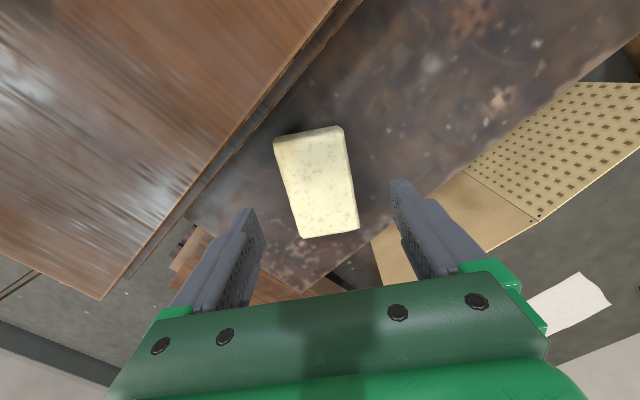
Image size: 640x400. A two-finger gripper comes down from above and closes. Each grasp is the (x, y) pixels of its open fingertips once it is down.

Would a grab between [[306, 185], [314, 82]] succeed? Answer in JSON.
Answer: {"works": false, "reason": "finger_hits_object"}

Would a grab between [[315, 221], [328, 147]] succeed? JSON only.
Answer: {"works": false, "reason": "too_narrow"}

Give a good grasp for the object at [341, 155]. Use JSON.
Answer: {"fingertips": [[278, 188], [362, 171]]}

